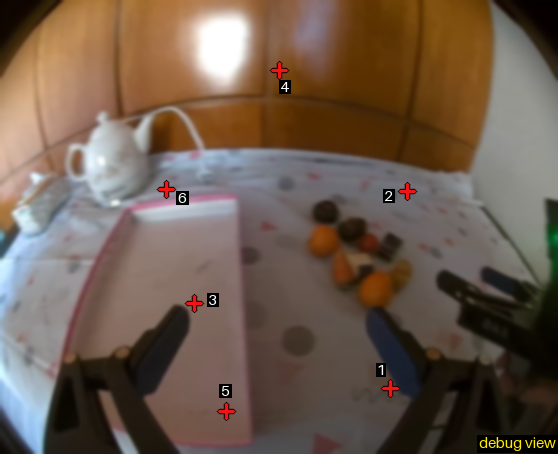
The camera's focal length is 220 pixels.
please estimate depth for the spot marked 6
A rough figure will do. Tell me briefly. Around 38 cm.
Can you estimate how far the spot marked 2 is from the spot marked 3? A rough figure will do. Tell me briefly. About 47 cm, straight-line.
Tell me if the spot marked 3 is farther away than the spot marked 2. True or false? false
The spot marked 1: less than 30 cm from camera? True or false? true
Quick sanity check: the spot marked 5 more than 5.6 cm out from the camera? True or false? true
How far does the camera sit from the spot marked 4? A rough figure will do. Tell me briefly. Roughly 37 cm.
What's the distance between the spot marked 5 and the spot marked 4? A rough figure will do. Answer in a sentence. I get 57 cm.
